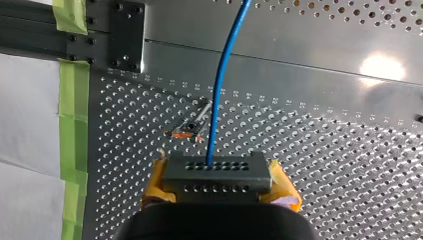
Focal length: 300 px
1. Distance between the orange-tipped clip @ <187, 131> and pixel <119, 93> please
It comes to 20.9 cm.
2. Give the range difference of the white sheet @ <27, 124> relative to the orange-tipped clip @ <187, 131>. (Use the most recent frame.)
Approximately 20.2 cm.
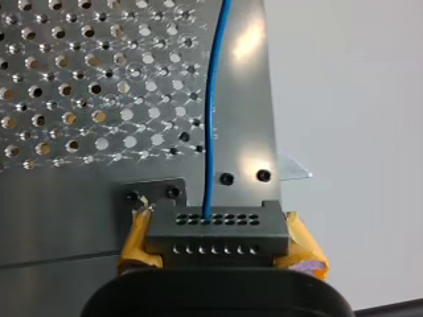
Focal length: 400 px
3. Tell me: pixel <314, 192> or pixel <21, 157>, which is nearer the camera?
The nearer one is pixel <21, 157>.
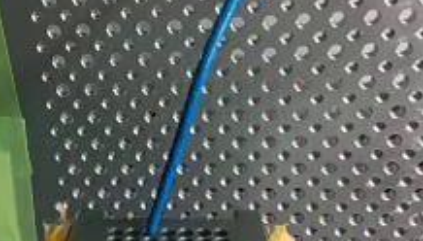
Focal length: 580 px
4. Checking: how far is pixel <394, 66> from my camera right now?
It's 37.9 cm away.
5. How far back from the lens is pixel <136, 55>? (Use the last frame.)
That's 38.4 cm.
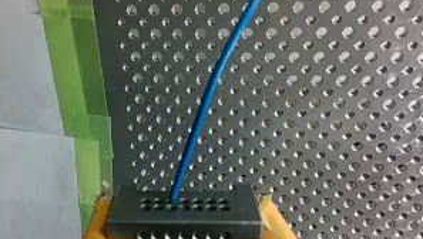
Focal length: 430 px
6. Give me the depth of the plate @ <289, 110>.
Maybe 39.2 cm.
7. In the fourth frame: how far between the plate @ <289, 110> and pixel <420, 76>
10.6 cm
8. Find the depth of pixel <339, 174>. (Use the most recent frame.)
About 41.3 cm from the camera.
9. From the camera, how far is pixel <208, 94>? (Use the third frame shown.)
It's roughly 39.1 cm from the lens.
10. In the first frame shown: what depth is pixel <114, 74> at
I'd say 47.2 cm.
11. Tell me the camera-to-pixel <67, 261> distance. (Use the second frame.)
Approximately 28.3 cm.
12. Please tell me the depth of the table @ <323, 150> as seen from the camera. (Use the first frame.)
Around 46.0 cm.
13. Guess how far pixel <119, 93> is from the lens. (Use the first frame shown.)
It's about 47.9 cm away.
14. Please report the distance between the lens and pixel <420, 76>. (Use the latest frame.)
Its depth is about 36.9 cm.
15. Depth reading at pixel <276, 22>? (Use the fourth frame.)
I'd estimate 36.6 cm.
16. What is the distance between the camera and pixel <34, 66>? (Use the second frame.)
Approximately 28.0 cm.
